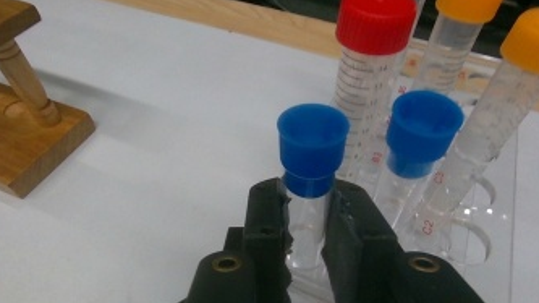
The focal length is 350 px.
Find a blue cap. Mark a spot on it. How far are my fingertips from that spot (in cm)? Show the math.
Where the fingertips would meet: pixel (297, 211), depth ≈ 11.2 cm
Blue cap: pixel (311, 122), depth ≈ 6.9 cm
Ahead = object depth - fingertip depth = 6.9 - 11.2 = -4.3 cm
Right of the fingertips ≈ -0.1 cm
Down from the fingertips ≈ -2.0 cm
Total distance = √(ahead² + right² + down²) = √((-4.3)² + (-0.1)² + (-2.0)²) = 4.7 cm
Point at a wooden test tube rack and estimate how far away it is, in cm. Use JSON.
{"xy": [4, 133], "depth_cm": 22.1}
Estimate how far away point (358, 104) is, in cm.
11.6
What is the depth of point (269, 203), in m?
0.086
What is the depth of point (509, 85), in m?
0.114
